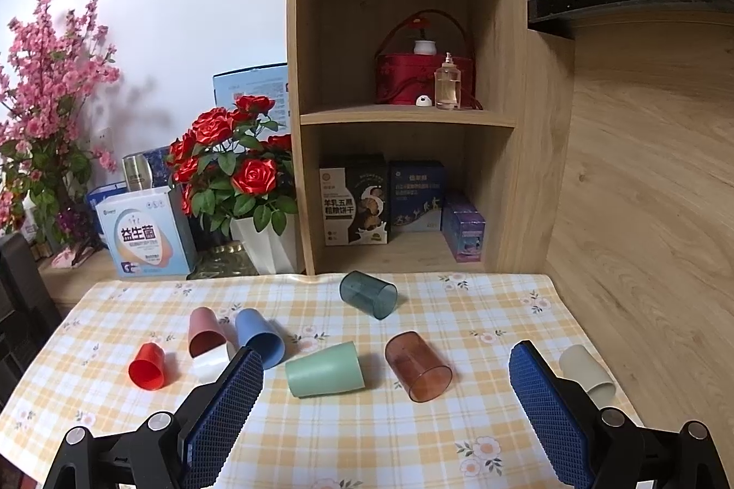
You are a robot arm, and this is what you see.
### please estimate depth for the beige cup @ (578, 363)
approx. 17.4 inches

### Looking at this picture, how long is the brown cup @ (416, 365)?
approx. 4.4 inches

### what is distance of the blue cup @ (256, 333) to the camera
approx. 19.2 inches

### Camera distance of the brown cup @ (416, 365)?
approx. 17.7 inches

